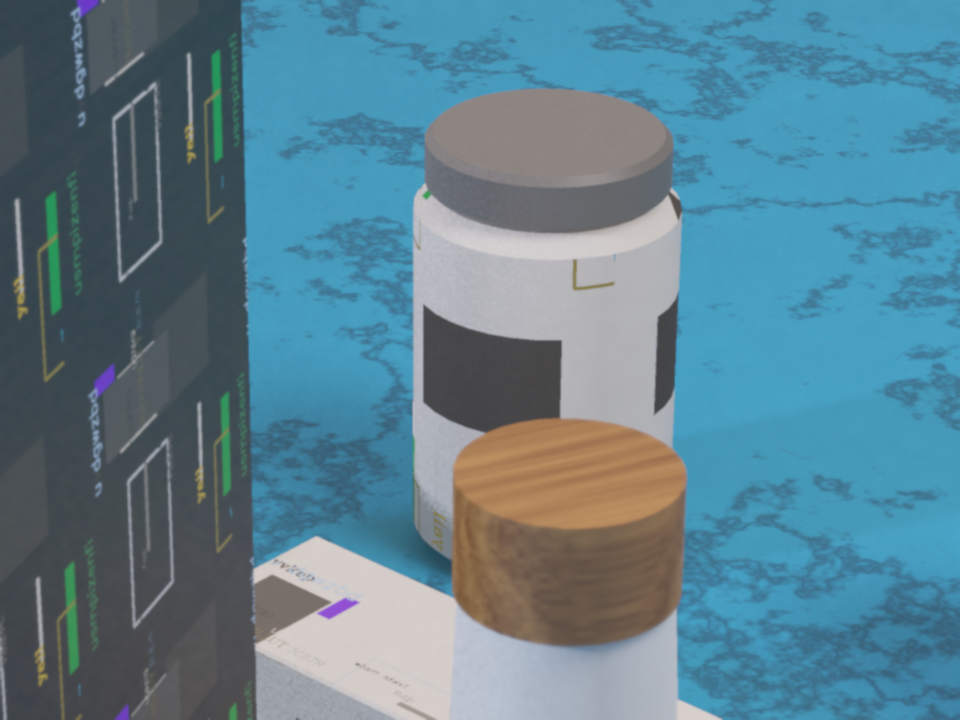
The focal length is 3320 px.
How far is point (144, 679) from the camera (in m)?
0.560
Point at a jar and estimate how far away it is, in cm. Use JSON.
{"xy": [540, 277], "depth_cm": 81.4}
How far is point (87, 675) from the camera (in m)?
0.536
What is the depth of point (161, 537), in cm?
55.7
